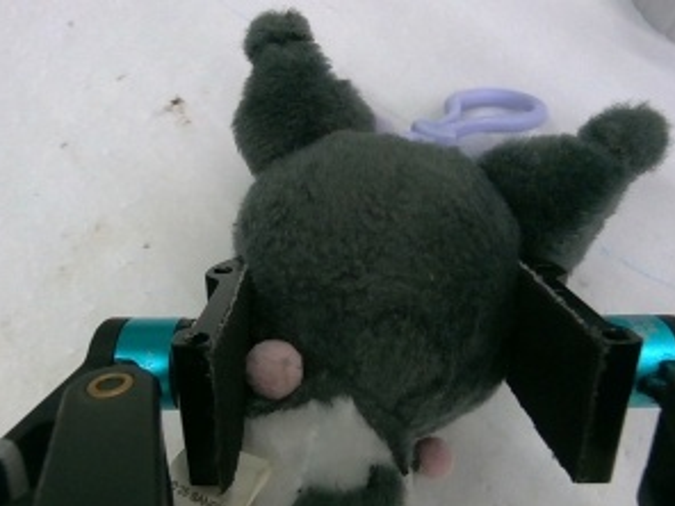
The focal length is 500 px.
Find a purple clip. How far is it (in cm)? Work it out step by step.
Position in the image: (477, 117)
Opposite edges: (412, 127), (542, 101)
Size in pixels = √((542 − 412)² + (127 − 101)²) = 133 px
Actual size ≈ 3.8 cm
Distance = focal length × actual size ÷ size in pixels = 500 × 3.8 ÷ 133 = 14.3 cm
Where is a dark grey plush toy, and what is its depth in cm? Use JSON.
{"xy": [375, 254], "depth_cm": 7.1}
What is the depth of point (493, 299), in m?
0.08
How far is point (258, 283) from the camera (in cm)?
7.9
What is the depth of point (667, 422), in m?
0.06
